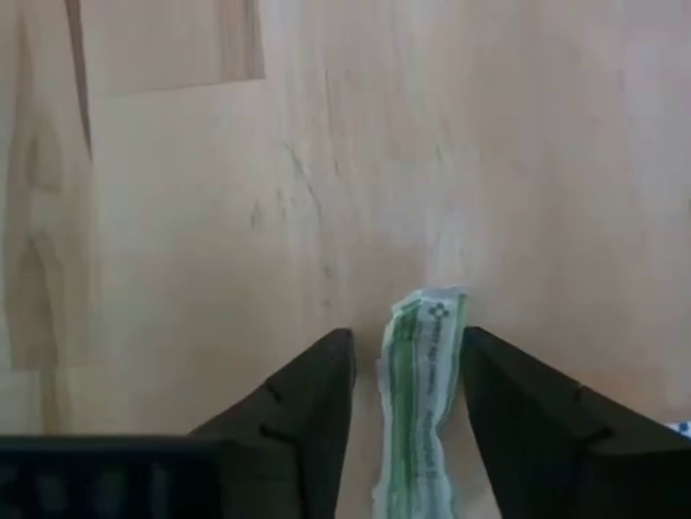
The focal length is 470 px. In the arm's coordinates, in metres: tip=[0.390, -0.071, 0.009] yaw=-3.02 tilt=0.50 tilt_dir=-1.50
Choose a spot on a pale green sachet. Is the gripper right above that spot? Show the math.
Pale green sachet: at (423, 375)
Going straight down, the gripper lands at: (405, 344)
Error right in the image ≈ 0.004 m
Error up in the image ≈ -0.008 m
Image right, in the arm's axes = (cos(yaw), sin(yaw)) = (cos(-3.02), sin(-3.02)) = (-0.993, -0.121)
Image up, in the arm's axes = (-sin(yaw), cos(yaw)) = (0.121, -0.993)
Move = error right * image right + error up * image up = 0.004 * (-0.993, -0.121) + (-0.008) * (0.121, -0.993) = (-0.005, 0.007) m
Target = tip + move = (0.390, -0.071) + (-0.005, 0.007) = (0.385, -0.064) m
Length of the move = sqrt((-0.005)^2 + 0.007^2) = 0.009 m
Lined up (within 0.02 m)? 0.009 < 0.02, so yes
